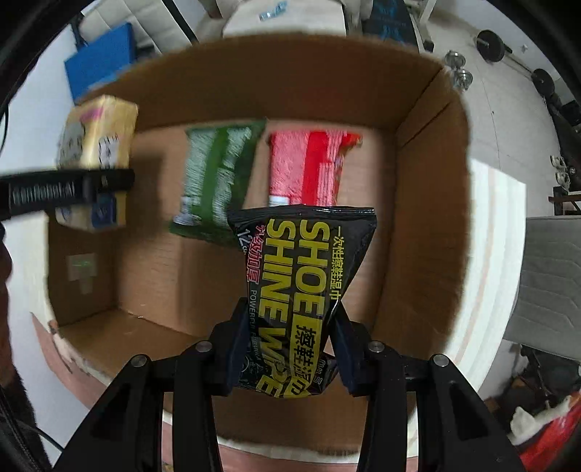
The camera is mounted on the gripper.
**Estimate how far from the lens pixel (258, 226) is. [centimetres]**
Looks like 10.5 cm.

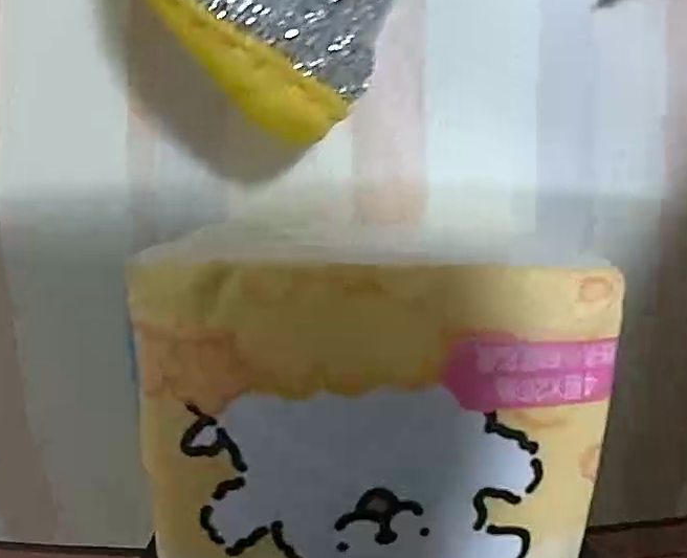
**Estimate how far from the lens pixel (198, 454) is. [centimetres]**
Looks like 7.4 cm.

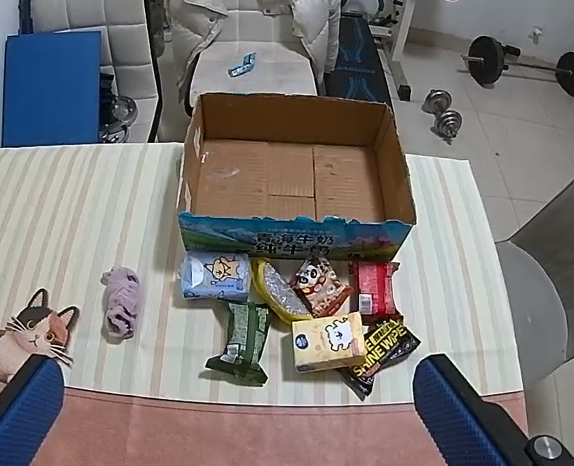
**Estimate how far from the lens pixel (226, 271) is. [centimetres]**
Looks like 61.6 cm.

